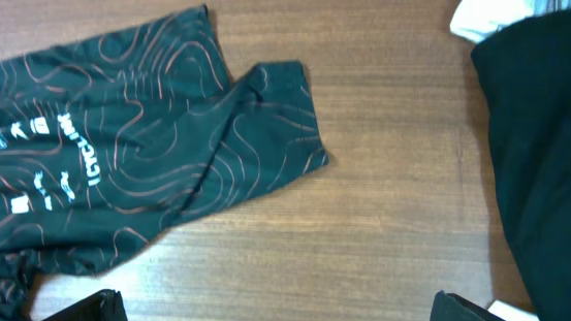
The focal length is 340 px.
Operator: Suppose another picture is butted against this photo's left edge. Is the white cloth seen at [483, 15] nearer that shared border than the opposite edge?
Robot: No
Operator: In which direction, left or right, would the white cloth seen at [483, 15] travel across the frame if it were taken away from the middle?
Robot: Right
